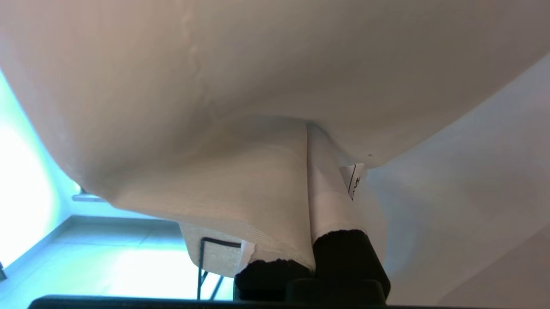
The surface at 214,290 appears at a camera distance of 1.76 m.
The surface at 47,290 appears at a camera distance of 1.78 m.
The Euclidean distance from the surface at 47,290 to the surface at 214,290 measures 1.09 m.
